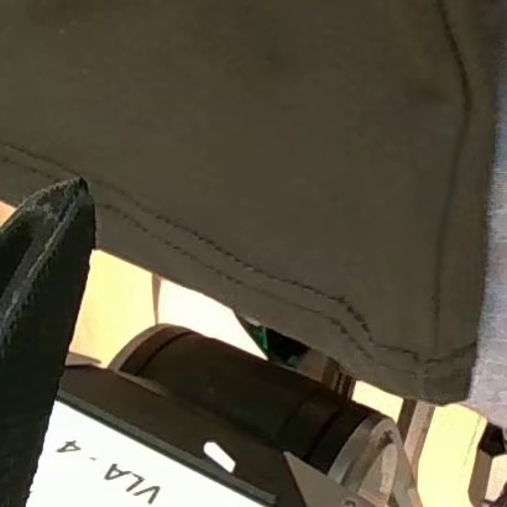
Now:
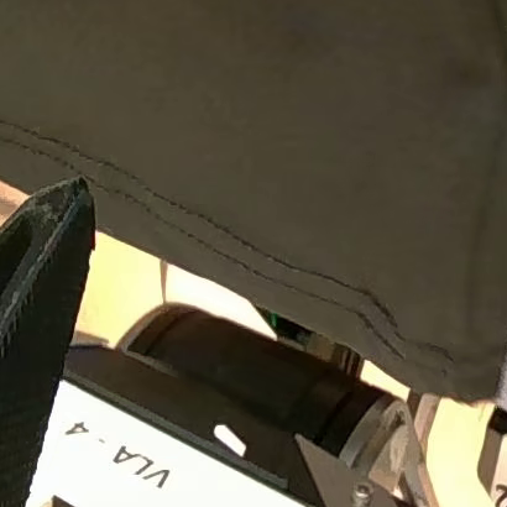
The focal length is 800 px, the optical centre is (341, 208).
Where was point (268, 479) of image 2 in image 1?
[257, 494]
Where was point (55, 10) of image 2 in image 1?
[50, 36]
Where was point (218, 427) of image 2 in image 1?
[208, 444]
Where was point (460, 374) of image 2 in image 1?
[428, 375]
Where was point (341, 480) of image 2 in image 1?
[329, 496]
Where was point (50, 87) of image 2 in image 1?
[44, 108]
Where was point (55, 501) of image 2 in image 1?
out of view
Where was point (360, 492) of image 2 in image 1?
out of view
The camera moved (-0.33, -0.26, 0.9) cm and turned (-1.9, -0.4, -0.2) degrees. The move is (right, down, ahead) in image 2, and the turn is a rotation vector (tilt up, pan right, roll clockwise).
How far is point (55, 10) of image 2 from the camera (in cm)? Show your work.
In image 1: (50, 36)
Lens distortion: small
Corrected for the turn = (50, 36) rotated by (1.9, 0.4, 0.2) degrees = (55, 7)
Disparity in y = 7 - 10 = -3 px, too small to triangulate
Estimated depth ~ 15.1 cm
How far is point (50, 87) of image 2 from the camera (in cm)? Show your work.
In image 1: (44, 108)
Lens distortion: small
Corrected for the turn = (44, 108) rotated by (1.9, 0.4, 0.2) degrees = (49, 80)
Disparity in y = 80 - 87 = -7 px, too small to triangulate
Estimated depth ~ 17.1 cm
